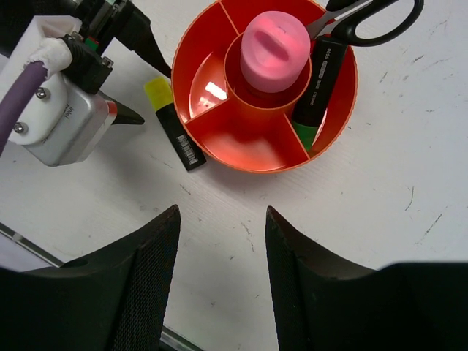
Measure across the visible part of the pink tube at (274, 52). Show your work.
Actual size ~ 4.2 cm
Opposite edges: (240, 52), (310, 52)
Apparent size = 310 - 240 = 70 px
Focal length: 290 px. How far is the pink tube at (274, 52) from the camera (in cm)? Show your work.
Distance = focal length * actual size / apparent size = 290 * 4.2 / 70 = 17.4 cm
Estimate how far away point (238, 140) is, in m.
0.295
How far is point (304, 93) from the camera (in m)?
0.243
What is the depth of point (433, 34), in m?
0.321
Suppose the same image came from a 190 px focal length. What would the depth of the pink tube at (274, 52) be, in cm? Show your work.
Distance = focal length * actual size / apparent size = 190 * 4.2 / 70 = 11.4 cm
